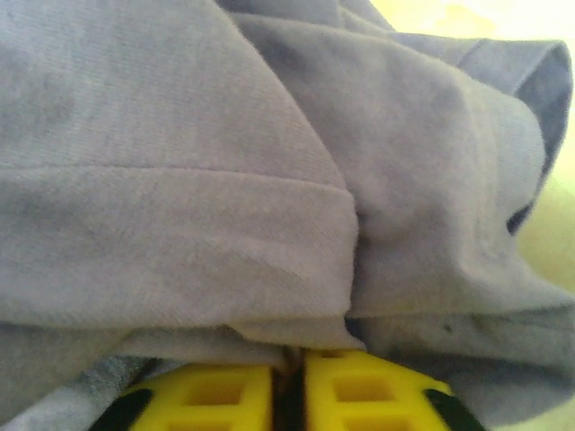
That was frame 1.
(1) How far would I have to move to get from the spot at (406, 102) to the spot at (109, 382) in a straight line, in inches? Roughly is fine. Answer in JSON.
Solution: {"estimate_in": 3}
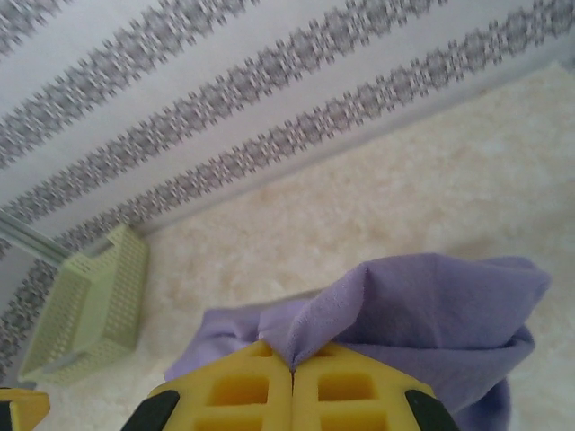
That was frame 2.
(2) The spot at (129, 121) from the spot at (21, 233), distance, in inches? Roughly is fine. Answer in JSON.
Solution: {"estimate_in": 18}
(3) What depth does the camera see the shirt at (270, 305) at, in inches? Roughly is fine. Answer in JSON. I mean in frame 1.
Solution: {"estimate_in": 2}
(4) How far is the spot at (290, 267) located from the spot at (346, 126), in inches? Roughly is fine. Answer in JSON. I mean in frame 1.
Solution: {"estimate_in": 1}
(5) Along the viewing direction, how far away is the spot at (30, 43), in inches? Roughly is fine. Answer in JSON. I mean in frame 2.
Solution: {"estimate_in": 22}
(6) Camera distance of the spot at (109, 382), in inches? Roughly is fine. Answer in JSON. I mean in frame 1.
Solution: {"estimate_in": 3}
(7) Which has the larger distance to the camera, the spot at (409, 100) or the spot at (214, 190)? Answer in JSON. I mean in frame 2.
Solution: {"estimate": "spot at (214, 190)"}
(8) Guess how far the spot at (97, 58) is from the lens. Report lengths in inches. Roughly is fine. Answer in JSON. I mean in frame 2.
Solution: {"estimate_in": 23}
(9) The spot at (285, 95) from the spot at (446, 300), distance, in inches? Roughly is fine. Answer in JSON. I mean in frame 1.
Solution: {"estimate_in": 2}
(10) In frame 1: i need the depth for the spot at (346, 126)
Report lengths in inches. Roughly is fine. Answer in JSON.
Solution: {"estimate_in": 3}
